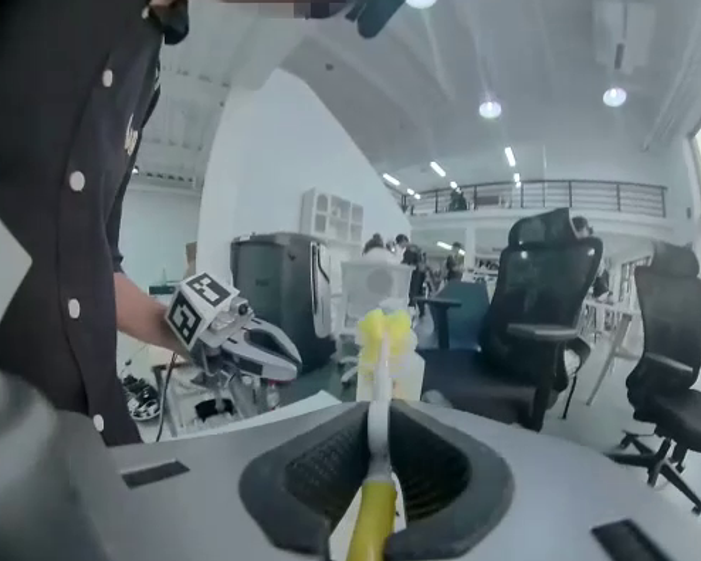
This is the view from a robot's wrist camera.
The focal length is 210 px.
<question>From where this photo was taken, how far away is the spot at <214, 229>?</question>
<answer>Approximately 154.8 cm.</answer>
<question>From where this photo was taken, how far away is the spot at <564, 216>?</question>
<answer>Approximately 58.4 cm.</answer>
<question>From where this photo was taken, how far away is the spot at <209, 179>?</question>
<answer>Approximately 148.6 cm.</answer>
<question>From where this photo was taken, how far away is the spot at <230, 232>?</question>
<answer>Approximately 164.5 cm.</answer>
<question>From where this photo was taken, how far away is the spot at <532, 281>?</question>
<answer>Approximately 71.3 cm.</answer>
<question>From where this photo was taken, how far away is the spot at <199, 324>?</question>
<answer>Approximately 23.5 cm.</answer>
